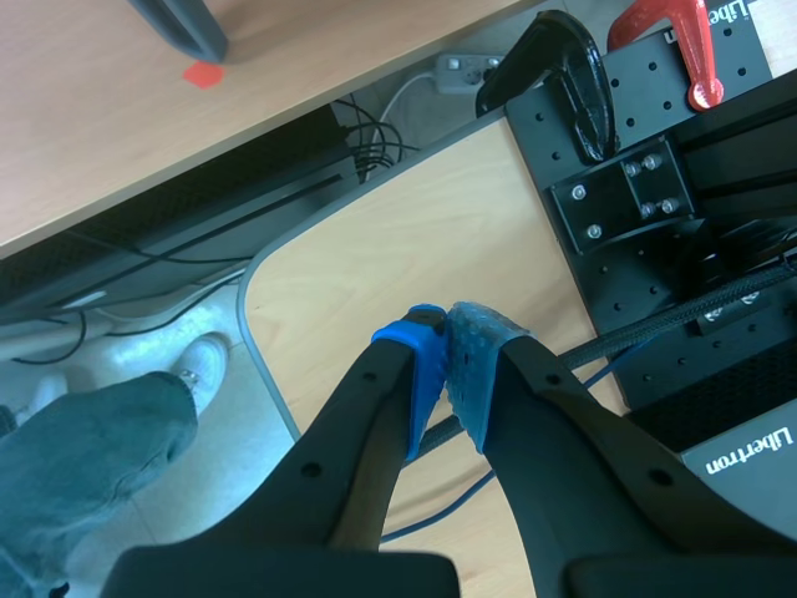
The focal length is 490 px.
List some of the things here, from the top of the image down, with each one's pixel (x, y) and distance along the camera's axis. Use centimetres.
- red clamp: [689, 19], 33.3 cm
- black clamp: [557, 52], 33.7 cm
- white power strip: [455, 74], 102.9 cm
- red sticker: [203, 75], 35.3 cm
- black metal mounting plate: [639, 191], 33.8 cm
- black metal mounting plate: [622, 282], 36.3 cm
- white shoe: [202, 366], 104.4 cm
- white shoe: [52, 385], 101.2 cm
- gray Libertron box: [752, 465], 30.4 cm

